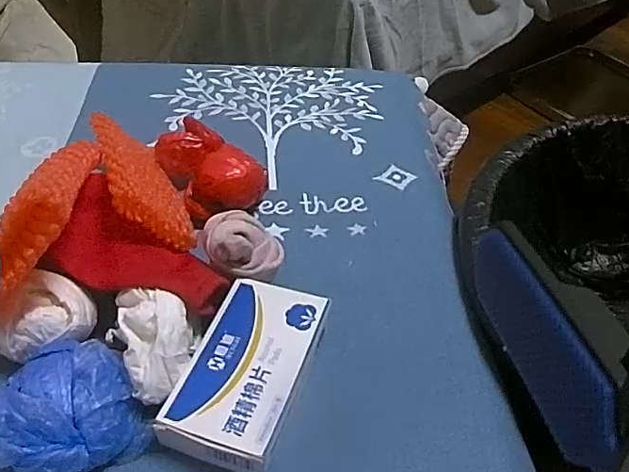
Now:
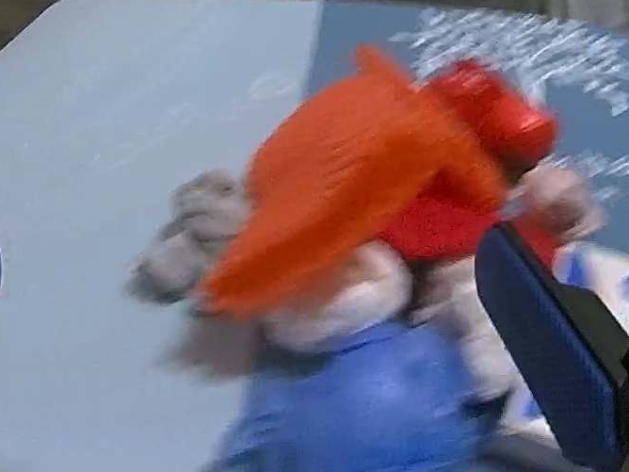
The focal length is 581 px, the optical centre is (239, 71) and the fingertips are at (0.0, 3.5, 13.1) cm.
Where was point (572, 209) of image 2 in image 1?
[240, 249]
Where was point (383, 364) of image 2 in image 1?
[59, 368]
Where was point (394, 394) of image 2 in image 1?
[61, 391]
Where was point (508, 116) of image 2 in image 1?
[220, 166]
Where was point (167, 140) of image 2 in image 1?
out of view
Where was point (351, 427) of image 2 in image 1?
[27, 413]
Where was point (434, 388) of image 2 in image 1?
[91, 388]
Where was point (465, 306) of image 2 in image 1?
[127, 327]
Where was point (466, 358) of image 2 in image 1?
[127, 367]
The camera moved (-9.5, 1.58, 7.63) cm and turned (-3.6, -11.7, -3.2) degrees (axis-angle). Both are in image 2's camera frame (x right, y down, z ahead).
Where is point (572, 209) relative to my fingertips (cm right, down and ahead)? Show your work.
Same point in image 1: (240, 249)
Lens distortion: too large to triangulate
Depth ≈ 23.1 cm
Right of the camera ≈ 15.3 cm
Down from the camera ≈ 6.4 cm
Offset = (right, down, depth) - fingertips = (15.3, 6.4, 23.1) - (0.0, 3.5, 13.1) = (15.3, 2.9, 10.0) cm
Would the fingertips close on that exact spot? no
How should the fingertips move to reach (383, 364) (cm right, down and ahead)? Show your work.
Same point in image 1: (59, 368)
Lens distortion: too large to triangulate
Depth ≈ 18.7 cm
Right of the camera ≈ 5.2 cm
Down from the camera ≈ 10.6 cm
Offset = (right, down, depth) - fingertips = (5.2, 10.6, 18.7) - (0.0, 3.5, 13.1) = (5.2, 7.1, 5.6) cm
Would the fingertips close on that exact spot? no
